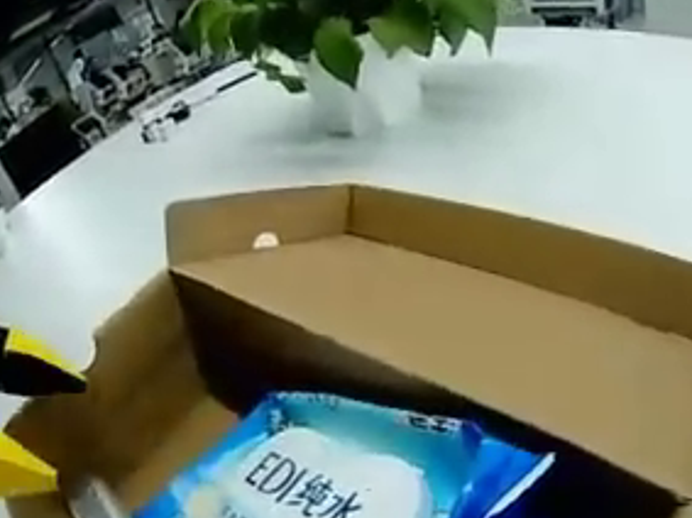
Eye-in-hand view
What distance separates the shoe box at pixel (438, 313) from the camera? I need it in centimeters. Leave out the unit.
23.4
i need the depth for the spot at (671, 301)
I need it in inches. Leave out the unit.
9.0
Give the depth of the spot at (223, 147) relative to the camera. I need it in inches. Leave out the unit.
32.3
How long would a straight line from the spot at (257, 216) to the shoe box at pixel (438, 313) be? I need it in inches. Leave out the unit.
6.3
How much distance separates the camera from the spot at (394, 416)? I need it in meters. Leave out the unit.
0.167
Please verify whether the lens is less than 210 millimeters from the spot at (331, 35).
No.
